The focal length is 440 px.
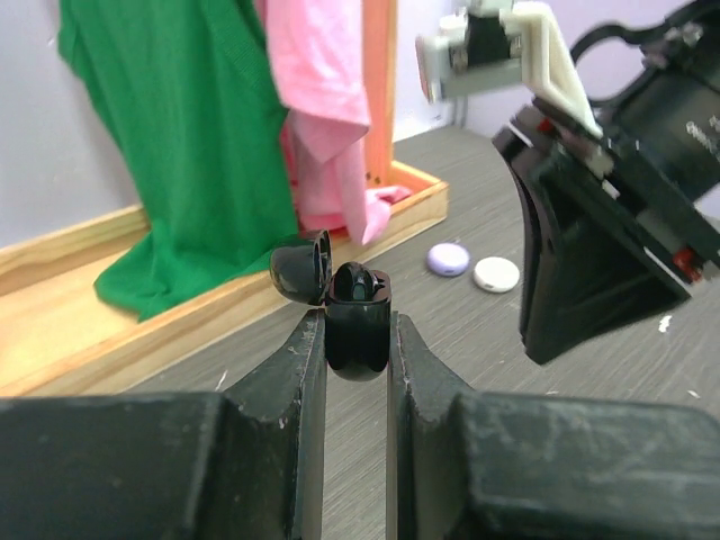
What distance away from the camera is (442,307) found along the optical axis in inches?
18.74

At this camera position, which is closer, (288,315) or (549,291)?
(549,291)

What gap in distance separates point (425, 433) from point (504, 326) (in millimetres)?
414

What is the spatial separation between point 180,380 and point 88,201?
33.6 cm

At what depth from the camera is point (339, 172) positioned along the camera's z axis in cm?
37.8

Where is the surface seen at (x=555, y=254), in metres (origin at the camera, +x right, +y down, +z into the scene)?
(0.086, -0.008, 0.195)

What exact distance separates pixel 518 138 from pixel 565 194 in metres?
0.037

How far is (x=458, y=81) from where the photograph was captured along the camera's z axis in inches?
6.44

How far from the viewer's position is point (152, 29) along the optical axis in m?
0.337

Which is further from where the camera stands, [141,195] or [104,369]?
[141,195]

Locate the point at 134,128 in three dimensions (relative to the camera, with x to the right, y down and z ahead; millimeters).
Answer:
(-240, -152, 465)

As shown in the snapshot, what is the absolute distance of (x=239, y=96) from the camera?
327 millimetres

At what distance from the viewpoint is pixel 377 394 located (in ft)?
1.272

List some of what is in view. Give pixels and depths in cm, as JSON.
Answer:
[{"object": "lid-open charging case", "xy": [358, 295], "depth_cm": 12.8}]

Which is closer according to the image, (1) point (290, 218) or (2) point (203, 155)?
(2) point (203, 155)

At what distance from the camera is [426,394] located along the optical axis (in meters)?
0.081

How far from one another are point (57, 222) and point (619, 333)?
68.6 cm

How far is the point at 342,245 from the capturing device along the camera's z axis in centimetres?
49.8
